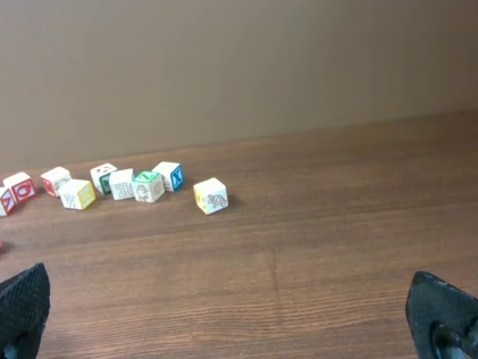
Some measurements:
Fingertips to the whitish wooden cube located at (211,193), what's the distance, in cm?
Around 35.2 centimeters, I'd say.
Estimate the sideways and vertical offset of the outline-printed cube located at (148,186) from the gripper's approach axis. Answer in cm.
It's 10.8 centimeters left and 16.8 centimeters down in the gripper's frame.
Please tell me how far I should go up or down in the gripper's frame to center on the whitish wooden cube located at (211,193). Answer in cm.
In the gripper's own frame, the vertical correction needed to align with the whitish wooden cube located at (211,193) is 15.8 centimeters down.
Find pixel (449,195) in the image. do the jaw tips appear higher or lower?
In the image, the jaw tips appear lower than pixel (449,195).
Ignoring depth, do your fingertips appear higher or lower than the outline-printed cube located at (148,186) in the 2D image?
In the 2D image, the fingertips appear lower than the outline-printed cube located at (148,186).
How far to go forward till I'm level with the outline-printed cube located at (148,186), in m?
About 0.348 meters, forward only.
